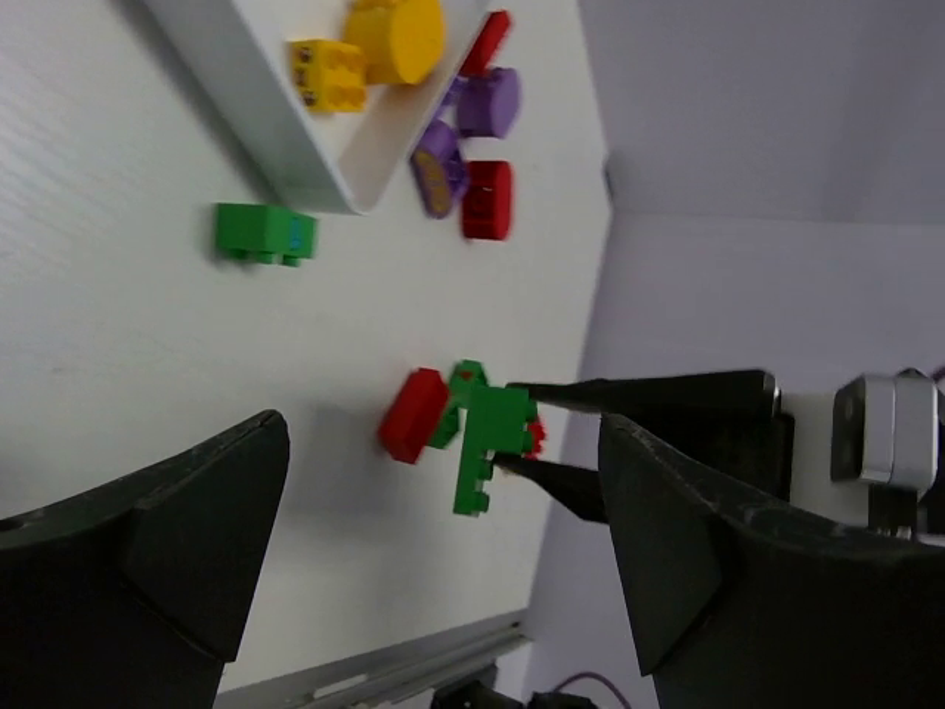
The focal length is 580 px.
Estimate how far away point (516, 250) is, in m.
0.601
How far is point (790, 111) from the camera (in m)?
0.738
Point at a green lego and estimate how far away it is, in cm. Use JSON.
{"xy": [254, 232], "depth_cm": 24.4}
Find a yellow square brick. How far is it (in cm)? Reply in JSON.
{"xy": [330, 70], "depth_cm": 27.5}
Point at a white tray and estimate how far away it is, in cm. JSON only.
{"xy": [327, 163], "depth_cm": 25.0}
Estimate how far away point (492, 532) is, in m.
0.661
